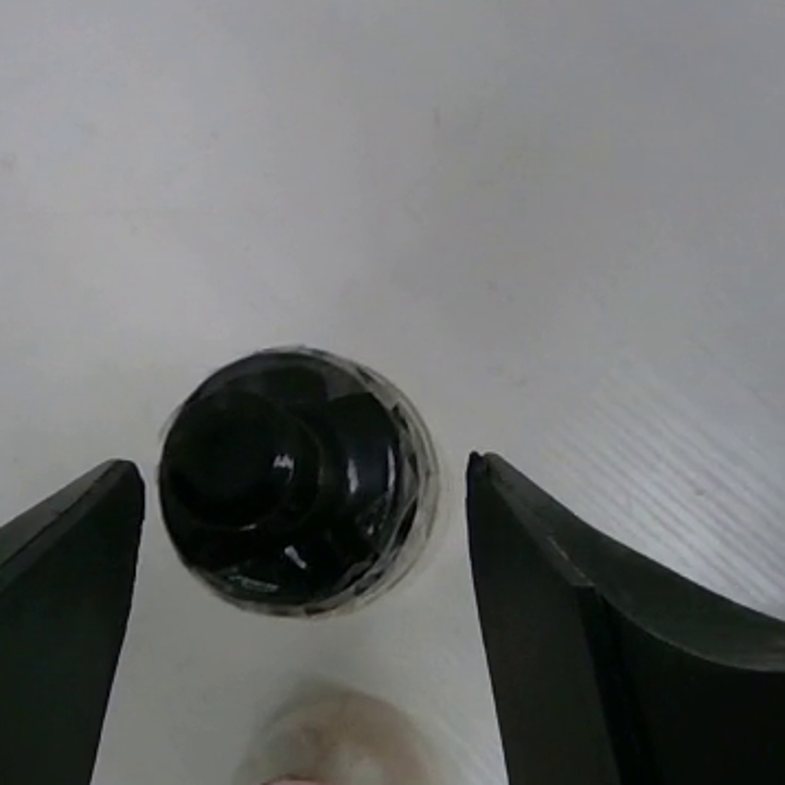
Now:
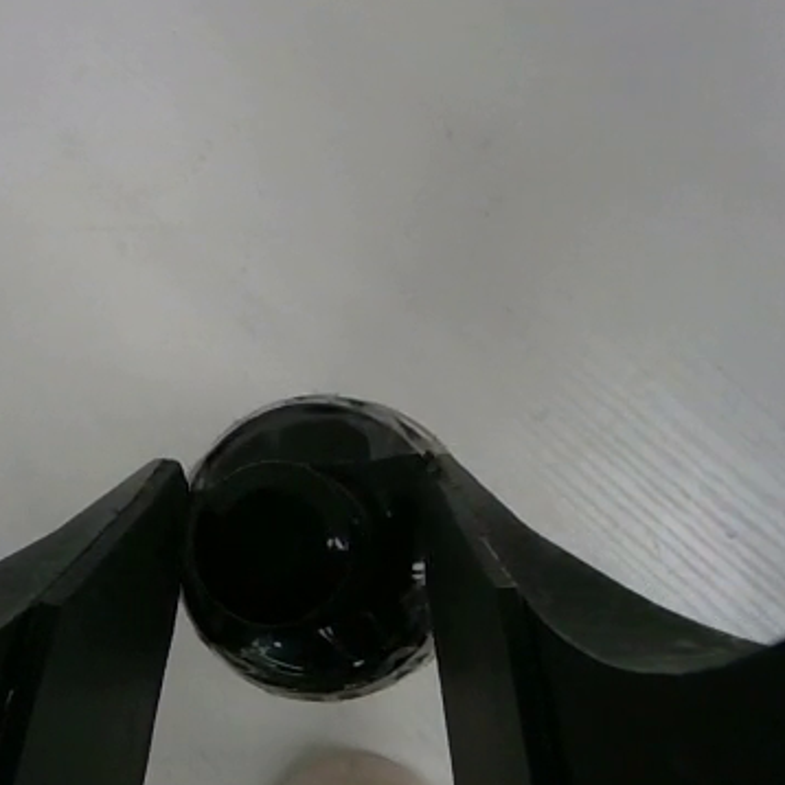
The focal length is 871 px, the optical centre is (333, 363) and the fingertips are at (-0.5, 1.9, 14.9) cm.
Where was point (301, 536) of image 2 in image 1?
[252, 454]
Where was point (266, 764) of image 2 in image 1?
[261, 700]
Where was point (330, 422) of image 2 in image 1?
[293, 368]
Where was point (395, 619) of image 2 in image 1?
[350, 538]
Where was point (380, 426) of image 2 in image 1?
[338, 370]
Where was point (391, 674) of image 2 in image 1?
[349, 588]
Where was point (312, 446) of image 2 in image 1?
[279, 389]
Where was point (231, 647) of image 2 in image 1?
[207, 566]
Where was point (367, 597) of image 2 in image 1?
[326, 519]
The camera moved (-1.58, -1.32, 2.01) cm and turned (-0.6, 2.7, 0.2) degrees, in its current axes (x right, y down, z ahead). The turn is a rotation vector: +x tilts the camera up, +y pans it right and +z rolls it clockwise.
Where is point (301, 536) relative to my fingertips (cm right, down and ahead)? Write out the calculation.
In image 1: (252, 454)
Lens distortion: small
Without the rotation = (252, 454) rotated by (0.6, -2.7, -0.2) degrees = (211, 446)
Shift in x = 211 - 301 = -90 px
Pixels from centre = 211 - 333 = -122 px
Depth = (focal length * move right - pixels from centre * move ahead) / shift = (871 * (-1.58) - (-122) * 2.01) / (-90) = (-1376.18 - (-245.22)) / (-90) = -1130.96 / (-90) = 12.6 cm
Right of the camera = (x - centre x) * depth / focal length = (301 - 333) * 12.6 / 871 = -0.5 cm
Down from the camera = (y - centre y) * depth / focal length = (536 - 363) * 12.6 / 871 = 2.5 cm
From the fingertips = (right, down, depth) - fingertips = (-0.5, 2.5, 12.6) - (-0.5, 1.9, 14.9) = (0.0, 0.6, -2.3) cm
Would closing now pinch that exact spot? maybe
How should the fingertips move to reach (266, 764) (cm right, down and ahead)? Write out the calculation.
In image 1: (261, 700)
Lens distortion: small
Without the rotation = (261, 700) rotated by (0.6, -2.7, -0.2) degrees = (221, 692)
Shift in y = 692 - 764 = -72 px
Pixels from centre = 692 - 363 = 329 px
Depth = (focal length * move down - pixels from centre * move ahead) / shift = (871 * (-1.32) - 329 * 2.01) / (-72) = (-1149.72 - 661.29) / (-72) = -1811.01 / (-72) = 25.2 cm
Right of the camera = (x - centre x) * depth / focal length = (266 - 333) * 25.2 / 871 = -1.9 cm
Down from the camera = (y - centre y) * depth / focal length = (764 - 363) * 25.2 / 871 = 11.6 cm
From the fingertips = (right, down, depth) - fingertips = (-1.9, 11.6, 25.2) - (-0.5, 1.9, 14.9) = (-1.4, 9.7, 10.3) cm
Would closing now pinch that exact spot? no
